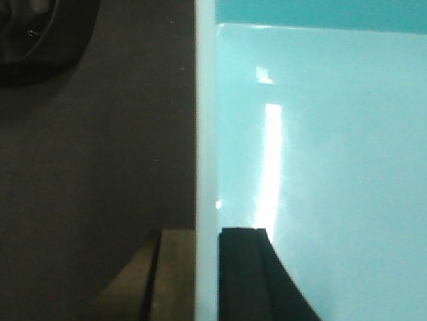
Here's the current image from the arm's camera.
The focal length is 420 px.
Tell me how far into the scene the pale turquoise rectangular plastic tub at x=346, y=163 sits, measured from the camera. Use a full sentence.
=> In camera coordinates, the pale turquoise rectangular plastic tub at x=346, y=163 has a depth of 210 millimeters.
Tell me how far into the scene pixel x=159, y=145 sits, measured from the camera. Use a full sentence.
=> In camera coordinates, pixel x=159, y=145 has a depth of 557 millimeters.
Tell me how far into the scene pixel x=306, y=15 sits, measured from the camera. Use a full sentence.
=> In camera coordinates, pixel x=306, y=15 has a depth of 219 millimeters.
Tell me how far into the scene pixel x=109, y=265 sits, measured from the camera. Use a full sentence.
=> In camera coordinates, pixel x=109, y=265 has a depth of 450 millimeters.
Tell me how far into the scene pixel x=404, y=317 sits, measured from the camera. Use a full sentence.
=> In camera coordinates, pixel x=404, y=317 has a depth of 204 millimeters.
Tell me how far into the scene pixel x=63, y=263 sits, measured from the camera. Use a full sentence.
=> In camera coordinates, pixel x=63, y=263 has a depth of 444 millimeters.
